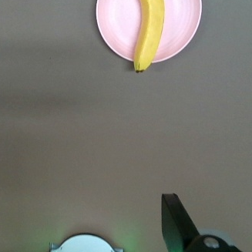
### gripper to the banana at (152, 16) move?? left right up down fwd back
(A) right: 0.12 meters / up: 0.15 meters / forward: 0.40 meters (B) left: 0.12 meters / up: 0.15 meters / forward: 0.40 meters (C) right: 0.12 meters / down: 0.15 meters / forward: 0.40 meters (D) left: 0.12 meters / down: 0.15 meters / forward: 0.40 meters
A

